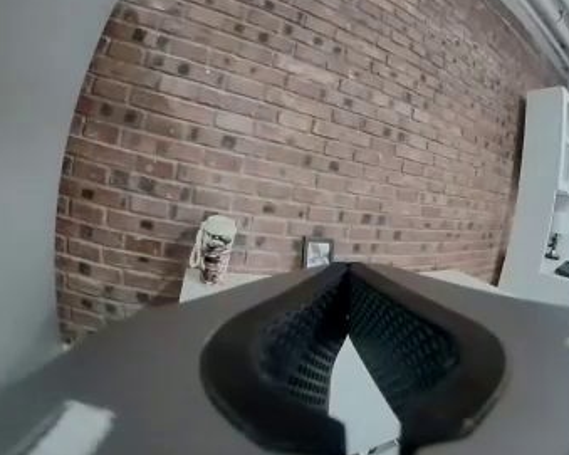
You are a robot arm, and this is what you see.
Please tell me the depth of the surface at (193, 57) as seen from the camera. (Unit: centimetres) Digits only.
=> 60.5
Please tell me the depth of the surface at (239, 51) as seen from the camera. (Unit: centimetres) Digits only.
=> 62.6
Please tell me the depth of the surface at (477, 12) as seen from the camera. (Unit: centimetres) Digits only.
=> 77.3
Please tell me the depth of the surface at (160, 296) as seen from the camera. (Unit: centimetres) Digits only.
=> 79.5
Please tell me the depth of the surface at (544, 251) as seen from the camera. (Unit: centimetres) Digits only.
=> 99.9
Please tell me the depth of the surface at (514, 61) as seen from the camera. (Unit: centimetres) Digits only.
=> 94.1
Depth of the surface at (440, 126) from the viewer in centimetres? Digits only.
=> 89.9
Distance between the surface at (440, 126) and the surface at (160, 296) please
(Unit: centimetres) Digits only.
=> 122.5
